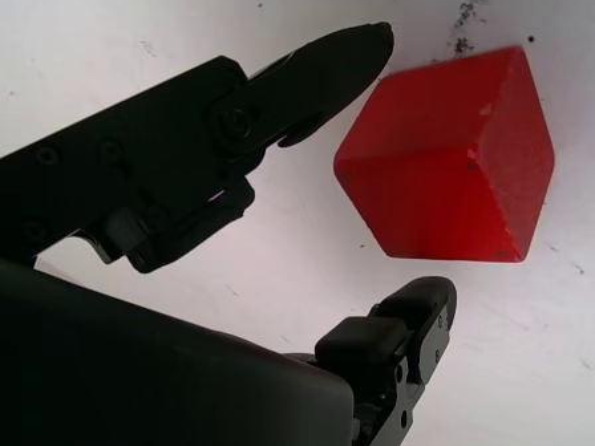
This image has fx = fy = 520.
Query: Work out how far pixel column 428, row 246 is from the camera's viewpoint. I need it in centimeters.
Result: 16.9 centimeters
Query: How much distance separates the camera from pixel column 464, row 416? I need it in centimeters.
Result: 39.6 centimeters
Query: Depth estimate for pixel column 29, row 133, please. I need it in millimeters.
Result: 382 millimeters
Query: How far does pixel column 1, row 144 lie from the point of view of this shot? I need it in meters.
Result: 0.423 meters
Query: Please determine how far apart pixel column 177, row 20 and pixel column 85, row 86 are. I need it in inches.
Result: 4.0 inches
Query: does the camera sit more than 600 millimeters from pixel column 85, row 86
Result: no
